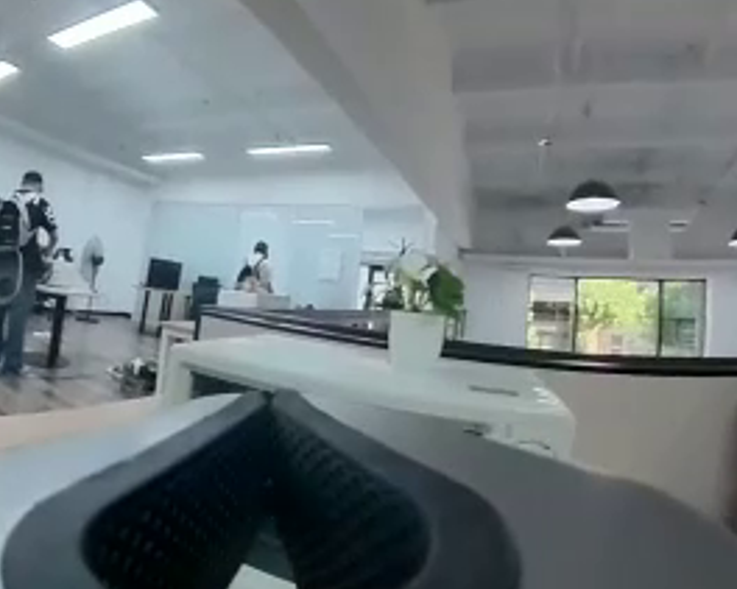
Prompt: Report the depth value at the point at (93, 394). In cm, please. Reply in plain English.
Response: The camera sees the point at (93, 394) at a depth of 293 centimeters.

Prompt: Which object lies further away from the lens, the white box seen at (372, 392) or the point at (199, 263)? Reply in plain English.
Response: Of the white box seen at (372, 392) and the point at (199, 263), the one sitting further away is the point at (199, 263).

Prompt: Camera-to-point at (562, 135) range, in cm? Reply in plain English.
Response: Measured from the camera, the point at (562, 135) is 523 centimeters away.

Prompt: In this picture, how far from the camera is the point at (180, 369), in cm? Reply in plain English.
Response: The point at (180, 369) appears at a camera distance of 45 centimeters.

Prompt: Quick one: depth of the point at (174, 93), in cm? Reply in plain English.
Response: The estimated depth of the point at (174, 93) from the camera is 499 centimeters.

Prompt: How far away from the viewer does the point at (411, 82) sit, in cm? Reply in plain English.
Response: Along the camera's viewing axis, the point at (411, 82) is 294 centimeters out.

